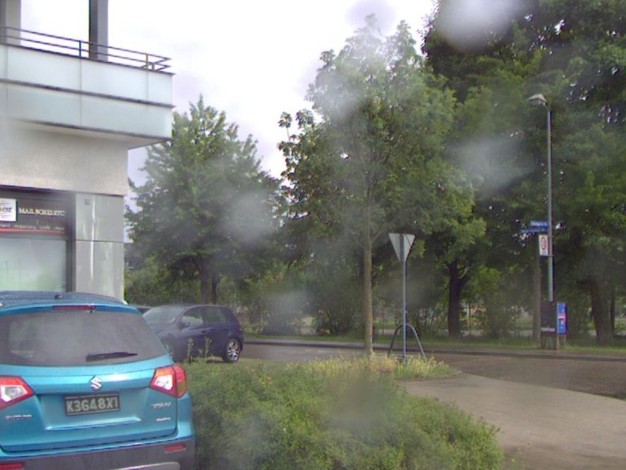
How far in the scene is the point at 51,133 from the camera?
11.8 m

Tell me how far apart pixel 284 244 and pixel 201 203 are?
4.04 m

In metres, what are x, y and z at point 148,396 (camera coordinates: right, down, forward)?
(-1.10, 1.03, 4.89)

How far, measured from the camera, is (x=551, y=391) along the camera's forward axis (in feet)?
43.6

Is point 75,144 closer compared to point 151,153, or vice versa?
point 75,144

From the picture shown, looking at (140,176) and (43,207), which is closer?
(43,207)

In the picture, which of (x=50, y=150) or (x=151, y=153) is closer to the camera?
(x=50, y=150)

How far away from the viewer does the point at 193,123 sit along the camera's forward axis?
112 feet

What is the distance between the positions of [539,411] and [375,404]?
18.0 ft

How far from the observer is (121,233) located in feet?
41.2

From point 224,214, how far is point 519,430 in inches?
1016

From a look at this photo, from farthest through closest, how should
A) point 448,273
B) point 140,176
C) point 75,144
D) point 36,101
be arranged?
point 448,273 > point 140,176 > point 75,144 > point 36,101

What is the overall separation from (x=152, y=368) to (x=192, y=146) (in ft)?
92.4

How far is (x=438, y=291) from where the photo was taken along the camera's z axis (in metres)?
45.3

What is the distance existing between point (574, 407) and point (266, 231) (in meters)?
22.5

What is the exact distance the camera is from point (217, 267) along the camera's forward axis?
42.3m

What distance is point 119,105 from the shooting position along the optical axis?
40.0 feet

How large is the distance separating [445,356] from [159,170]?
1900 centimetres

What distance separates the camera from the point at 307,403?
6.26m

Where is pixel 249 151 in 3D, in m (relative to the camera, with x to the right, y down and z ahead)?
(-2.91, -3.60, 33.98)

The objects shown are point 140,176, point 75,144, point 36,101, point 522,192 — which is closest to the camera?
point 36,101

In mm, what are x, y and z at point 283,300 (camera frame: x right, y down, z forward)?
(-1830, 3658, 44652)

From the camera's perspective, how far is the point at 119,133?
1266cm
